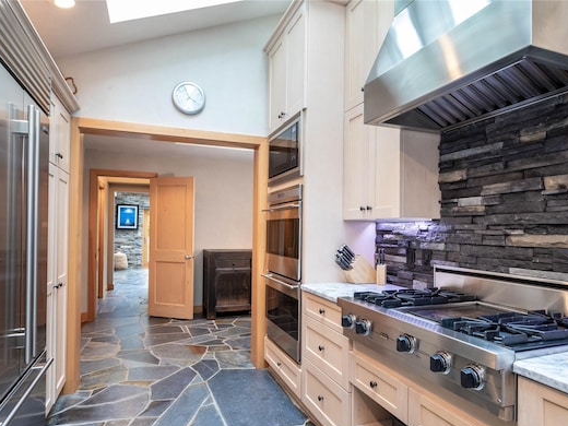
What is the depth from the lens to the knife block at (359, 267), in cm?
270.7
